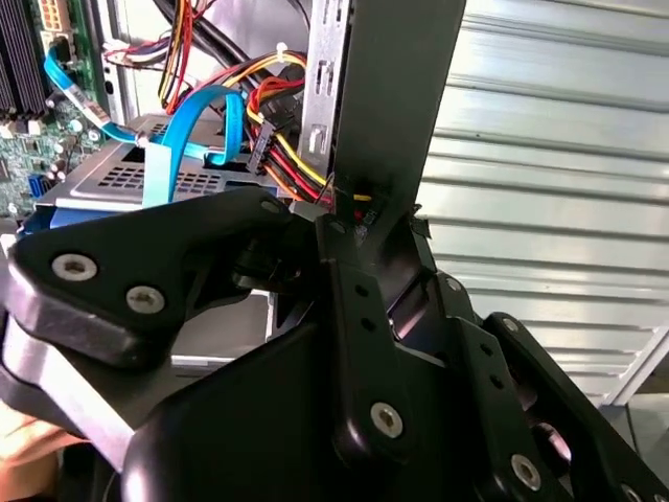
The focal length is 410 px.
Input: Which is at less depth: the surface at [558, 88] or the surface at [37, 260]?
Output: surface at [37, 260]
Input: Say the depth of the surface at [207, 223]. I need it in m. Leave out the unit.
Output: 0.094
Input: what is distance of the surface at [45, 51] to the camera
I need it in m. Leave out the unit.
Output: 0.260
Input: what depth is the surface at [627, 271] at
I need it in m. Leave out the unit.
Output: 0.426
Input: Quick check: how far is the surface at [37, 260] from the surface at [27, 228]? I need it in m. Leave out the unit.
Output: 0.147
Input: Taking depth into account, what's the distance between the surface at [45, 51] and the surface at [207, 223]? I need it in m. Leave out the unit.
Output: 0.256
